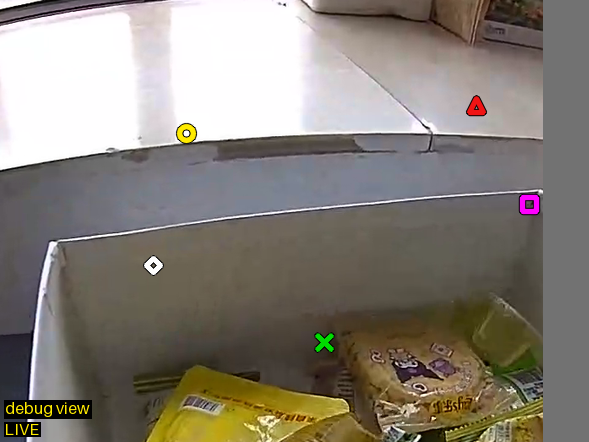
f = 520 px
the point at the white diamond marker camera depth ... 256 mm
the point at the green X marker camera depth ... 310 mm
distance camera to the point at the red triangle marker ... 395 mm
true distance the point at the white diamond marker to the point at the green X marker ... 119 mm
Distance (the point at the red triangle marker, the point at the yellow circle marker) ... 235 mm
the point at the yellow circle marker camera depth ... 316 mm
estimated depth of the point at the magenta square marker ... 299 mm
